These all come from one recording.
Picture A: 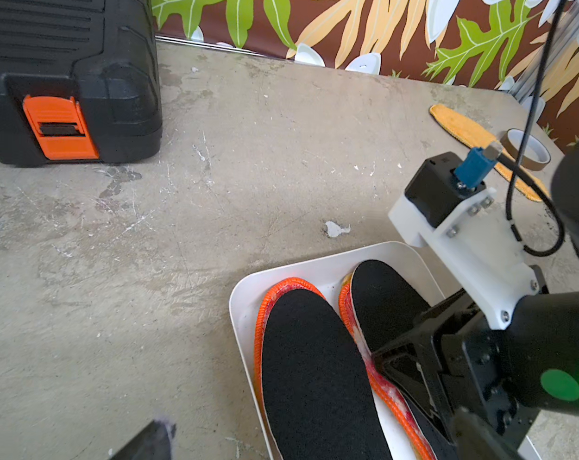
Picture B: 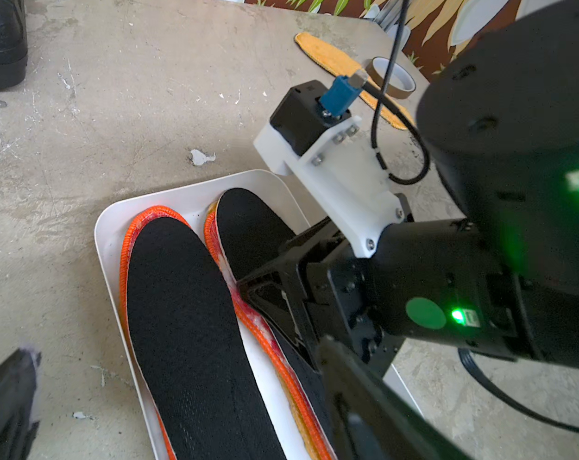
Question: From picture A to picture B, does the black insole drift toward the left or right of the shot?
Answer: Left.

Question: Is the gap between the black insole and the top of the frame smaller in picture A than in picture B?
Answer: No.

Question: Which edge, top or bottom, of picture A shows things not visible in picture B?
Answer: Top.

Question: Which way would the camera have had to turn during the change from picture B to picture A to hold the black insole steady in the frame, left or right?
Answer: Right.

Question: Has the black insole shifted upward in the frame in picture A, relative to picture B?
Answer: No.

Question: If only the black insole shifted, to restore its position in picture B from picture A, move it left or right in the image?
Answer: Left.

